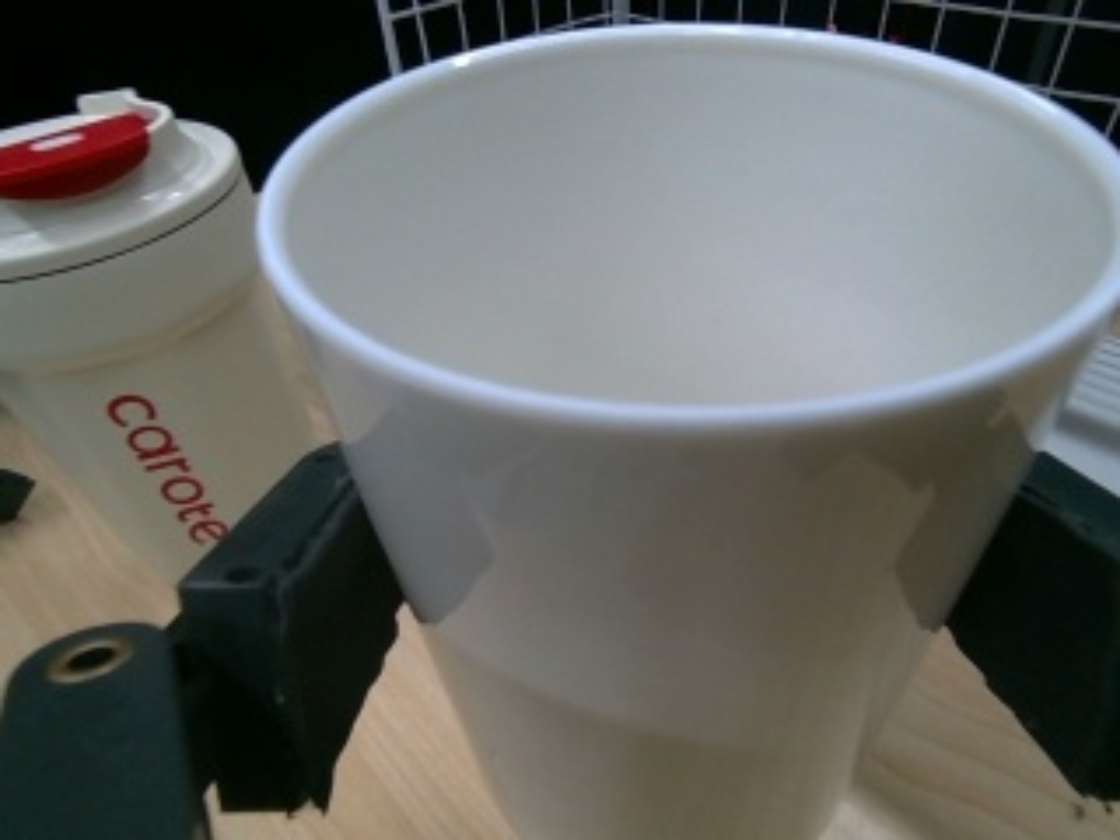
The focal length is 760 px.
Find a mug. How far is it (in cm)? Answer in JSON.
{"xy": [106, 299], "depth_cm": 18.7}
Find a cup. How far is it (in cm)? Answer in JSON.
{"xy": [701, 439], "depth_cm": 4.5}
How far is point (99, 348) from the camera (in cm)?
19.4
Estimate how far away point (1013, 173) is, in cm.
7.5
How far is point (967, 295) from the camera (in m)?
0.083
